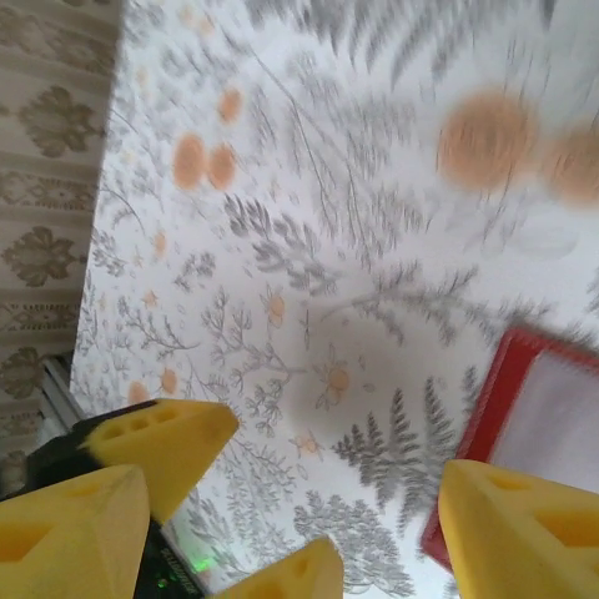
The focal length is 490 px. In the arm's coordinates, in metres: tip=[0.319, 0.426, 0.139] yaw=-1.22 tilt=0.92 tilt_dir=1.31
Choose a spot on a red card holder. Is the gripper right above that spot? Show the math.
Red card holder: pixel (563, 414)
Where the gripper would land: (543, 396)
Error right in the image ~ 0.007 m
Error up in the image ~ -0.006 m
Image right, in the arm's axes = (cos(yaw), sin(yaw)) = (cos(-1.22), sin(-1.22)) = (0.344, -0.939)
Image up, in the arm's axes = (-sin(yaw), cos(yaw)) = (0.939, 0.344)
Move = error right * image right + error up * image up = 0.007 * (0.344, -0.939) + (-0.006) * (0.939, 0.344) = (-0.003, -0.009) m
Goal = tip + move = (0.319, 0.426) + (-0.003, -0.009) = (0.316, 0.417) m
Distance to move = sqrt((-0.003)**2 + (-0.009)**2) = 0.009 m
Lined up (within 0.02 m)? 0.009 < 0.02, so yes
